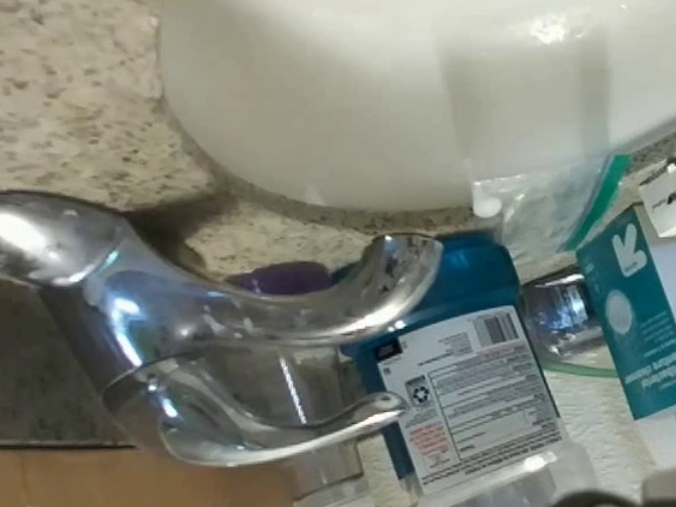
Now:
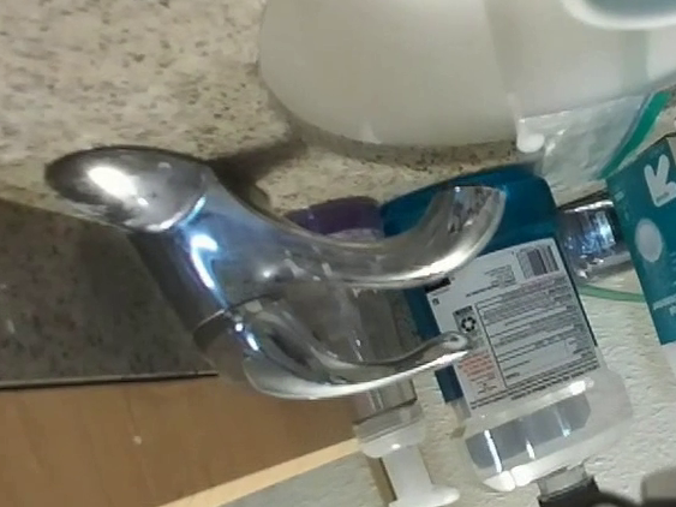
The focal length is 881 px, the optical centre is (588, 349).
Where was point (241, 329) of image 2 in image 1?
[155, 390]
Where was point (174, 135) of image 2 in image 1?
[80, 180]
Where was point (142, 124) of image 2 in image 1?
[40, 165]
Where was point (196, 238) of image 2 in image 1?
[107, 293]
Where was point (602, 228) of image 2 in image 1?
[574, 303]
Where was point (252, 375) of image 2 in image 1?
[169, 441]
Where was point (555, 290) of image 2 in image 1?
[514, 358]
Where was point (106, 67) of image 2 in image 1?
out of view
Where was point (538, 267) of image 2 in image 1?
[496, 335]
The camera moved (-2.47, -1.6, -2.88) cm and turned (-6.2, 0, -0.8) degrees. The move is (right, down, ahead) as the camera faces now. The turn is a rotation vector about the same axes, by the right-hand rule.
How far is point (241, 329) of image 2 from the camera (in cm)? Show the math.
Match in image 1: (155, 390)
Lens distortion: small
Without the rotation = (155, 390) rotated by (6.2, 0, 0.8) degrees = (155, 289)
Shift in x = 155 - 241 = -86 px
Pixels from centre = 155 - 588 = -433 px
Depth = (focal length * move right - pixels from centre * move ahead) / shift = (881 * (-2.47) - (-433) * (-2.88)) / (-86) = (-2176.07 - 1247.04) / (-86) = -3423.11 / (-86) = 39.8 cm
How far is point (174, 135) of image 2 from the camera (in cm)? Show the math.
Match in image 1: (80, 180)
Lens distortion: small
Without the rotation = (80, 180) rotated by (6.2, 0, 0.8) degrees = (69, 71)
Shift in x = 69 - 174 = -105 px
Pixels from centre = 69 - 588 = -519 px
Depth = (focal length * move right - pixels from centre * move ahead) / shift = (881 * (-2.47) - (-519) * (-2.88)) / (-105) = (-2176.07 - 1494.72) / (-105) = -3670.79 / (-105) = 35.0 cm
